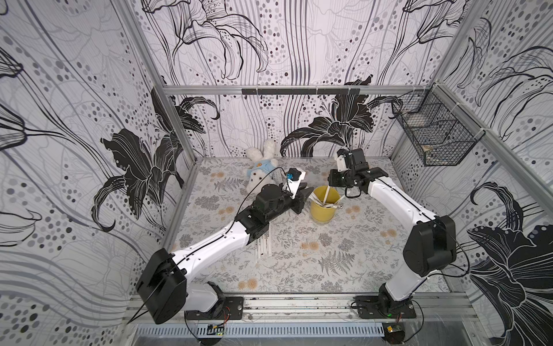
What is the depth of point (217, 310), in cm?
66.2
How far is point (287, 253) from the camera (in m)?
0.89
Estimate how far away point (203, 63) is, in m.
0.86
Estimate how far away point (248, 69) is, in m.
0.89
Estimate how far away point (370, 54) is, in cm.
84.7
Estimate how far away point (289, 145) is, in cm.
121.6
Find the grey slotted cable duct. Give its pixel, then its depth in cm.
(360, 331), 71.2 cm
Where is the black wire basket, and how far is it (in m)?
(436, 127), 0.910 m
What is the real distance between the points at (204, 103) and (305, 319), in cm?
99.8
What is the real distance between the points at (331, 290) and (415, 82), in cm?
95.4
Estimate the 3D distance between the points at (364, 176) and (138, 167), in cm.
81.9
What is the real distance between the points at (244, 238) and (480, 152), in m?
0.84
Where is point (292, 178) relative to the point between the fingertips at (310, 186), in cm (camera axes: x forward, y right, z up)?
-11.8, -6.8, 2.9
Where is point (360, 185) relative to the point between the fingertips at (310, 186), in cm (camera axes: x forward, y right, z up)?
-9.1, 14.1, 0.7
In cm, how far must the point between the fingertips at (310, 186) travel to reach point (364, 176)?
18.6
